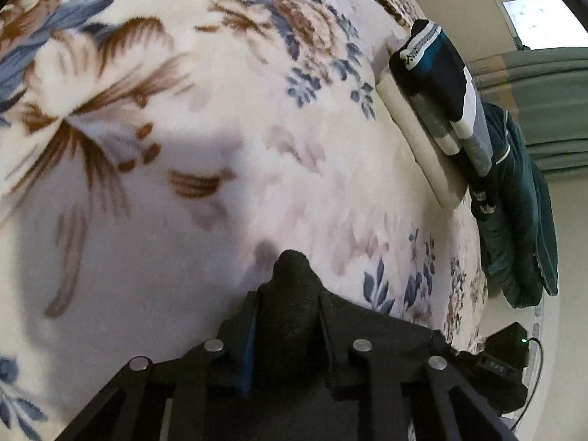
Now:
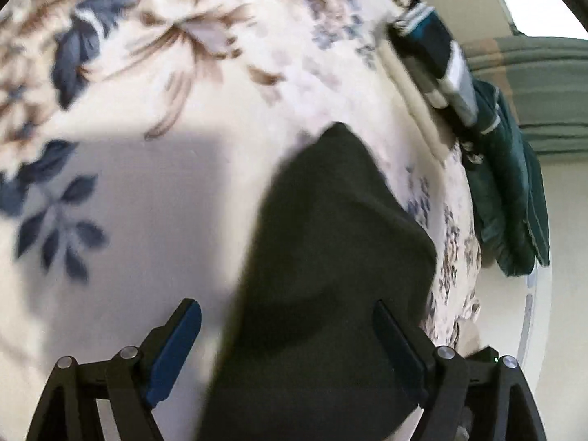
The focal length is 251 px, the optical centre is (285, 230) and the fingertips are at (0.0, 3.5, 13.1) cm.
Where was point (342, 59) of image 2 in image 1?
[330, 114]
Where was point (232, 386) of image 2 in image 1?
out of view
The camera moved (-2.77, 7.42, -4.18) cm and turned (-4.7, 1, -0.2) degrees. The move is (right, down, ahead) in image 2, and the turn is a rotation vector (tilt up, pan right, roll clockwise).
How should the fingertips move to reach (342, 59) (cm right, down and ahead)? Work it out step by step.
Same point in image 1: (330, 114)
Lens distortion: too large to triangulate
Estimated depth: about 21.2 cm
Right of the camera: about 5.9 cm
Down from the camera: about -17.9 cm
From the fingertips = (right, down, depth) - fingertips = (5.9, -17.9, 21.2) - (0.0, 3.5, 13.1) = (5.9, -21.4, 8.1) cm
Between the fingers? no
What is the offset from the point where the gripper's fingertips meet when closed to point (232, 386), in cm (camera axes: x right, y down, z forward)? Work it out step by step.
Same point in image 1: out of view, so can't triangulate
Estimated depth: about 12.6 cm
Right of the camera: about -3.2 cm
Down from the camera: about 9.3 cm
From the fingertips = (right, down, depth) - fingertips = (-3.2, 9.3, 12.6) - (0.0, 3.5, 13.1) = (-3.2, 5.8, -0.5) cm
Between the fingers? no
